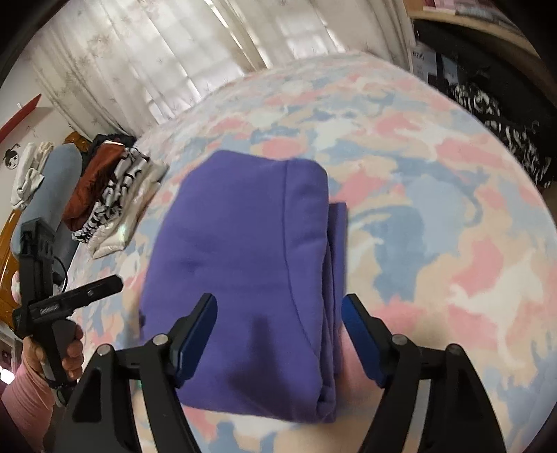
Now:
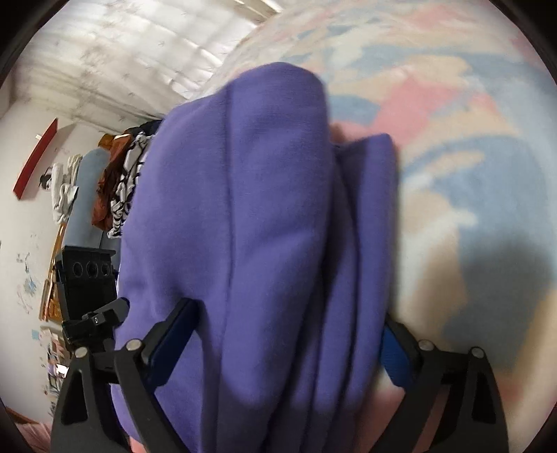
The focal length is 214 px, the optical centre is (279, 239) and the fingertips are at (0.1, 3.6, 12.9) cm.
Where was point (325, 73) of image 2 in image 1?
[308, 152]
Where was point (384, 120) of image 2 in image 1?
[343, 193]
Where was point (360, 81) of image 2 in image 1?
[332, 165]
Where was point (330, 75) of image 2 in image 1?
[312, 155]
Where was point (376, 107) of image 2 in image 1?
[339, 185]
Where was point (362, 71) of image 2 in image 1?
[334, 158]
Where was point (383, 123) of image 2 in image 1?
[341, 195]
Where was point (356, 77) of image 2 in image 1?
[329, 161]
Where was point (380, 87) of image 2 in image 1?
[343, 173]
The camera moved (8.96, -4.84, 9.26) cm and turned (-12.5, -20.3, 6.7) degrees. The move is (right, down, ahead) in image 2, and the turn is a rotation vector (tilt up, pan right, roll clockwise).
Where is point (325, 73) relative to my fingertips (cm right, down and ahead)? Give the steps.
Same point in image 1: (308, 152)
Lens distortion: too large to triangulate
Depth ≈ 17.8 cm
Right of the camera ≈ 5.1 cm
Down from the camera ≈ -18.3 cm
Offset = (right, down, depth) - fingertips = (5.1, -18.3, 17.8) - (0.1, 3.6, 12.9) = (5.0, -21.9, 4.9) cm
If I closed now, would that point be between the fingertips? no
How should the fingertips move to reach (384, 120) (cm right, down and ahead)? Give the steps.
Same point in image 1: (343, 193)
Lens distortion: too large to triangulate
Depth ≈ 11.7 cm
Right of the camera ≈ 7.3 cm
Down from the camera ≈ -8.2 cm
Offset = (right, down, depth) - fingertips = (7.3, -8.2, 11.7) - (0.1, 3.6, 12.9) = (7.2, -11.8, -1.2) cm
If I closed now, would that point be between the fingertips? no
